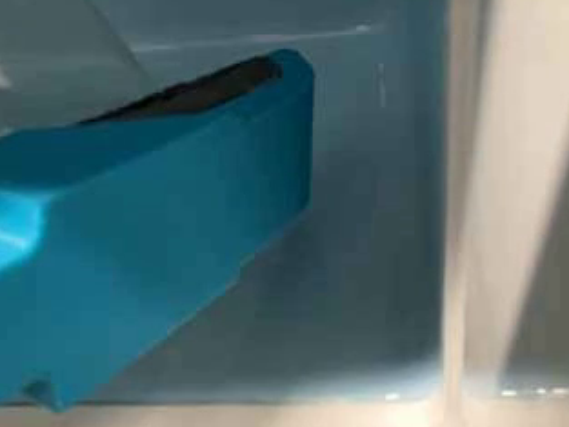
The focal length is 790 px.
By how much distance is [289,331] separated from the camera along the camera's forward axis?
0.564ft

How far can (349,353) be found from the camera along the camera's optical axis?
0.17 metres

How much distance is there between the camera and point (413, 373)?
161 millimetres

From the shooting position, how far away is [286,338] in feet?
0.56

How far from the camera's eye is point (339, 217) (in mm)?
190

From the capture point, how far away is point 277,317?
0.574 feet

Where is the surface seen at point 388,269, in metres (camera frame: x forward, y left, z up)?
(0.178, -0.023, -0.013)

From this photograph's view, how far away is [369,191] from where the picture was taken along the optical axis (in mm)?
194

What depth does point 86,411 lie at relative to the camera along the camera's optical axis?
6.62 inches

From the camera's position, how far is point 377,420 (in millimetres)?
155

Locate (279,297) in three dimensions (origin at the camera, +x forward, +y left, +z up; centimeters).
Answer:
(17.8, 0.1, -1.9)

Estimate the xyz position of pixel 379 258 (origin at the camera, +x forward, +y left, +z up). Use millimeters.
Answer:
(181, -22, -10)
